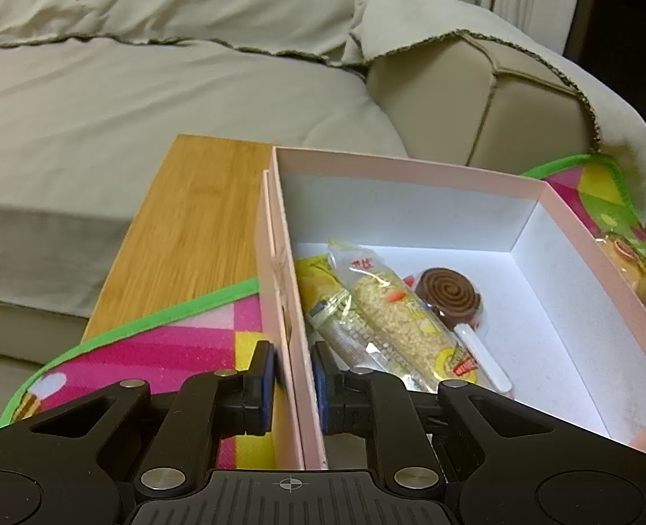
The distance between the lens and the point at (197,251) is 25.1cm.
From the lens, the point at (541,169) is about 39.6cm away.
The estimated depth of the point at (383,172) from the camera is 23.9cm.
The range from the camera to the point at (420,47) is 52.5cm.
